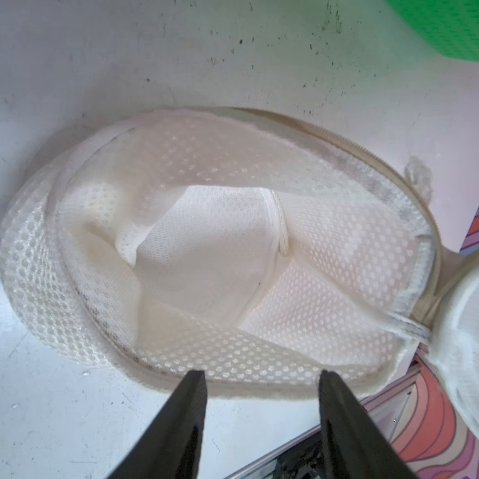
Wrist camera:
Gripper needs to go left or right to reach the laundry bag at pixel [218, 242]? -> left
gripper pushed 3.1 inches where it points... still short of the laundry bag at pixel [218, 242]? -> yes
